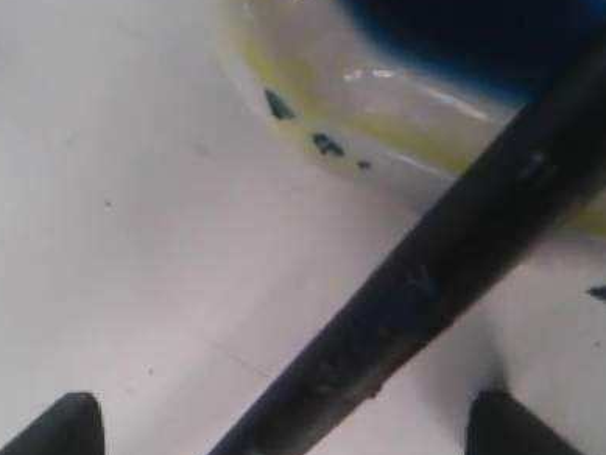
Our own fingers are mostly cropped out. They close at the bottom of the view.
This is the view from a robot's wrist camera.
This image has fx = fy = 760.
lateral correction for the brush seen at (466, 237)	right
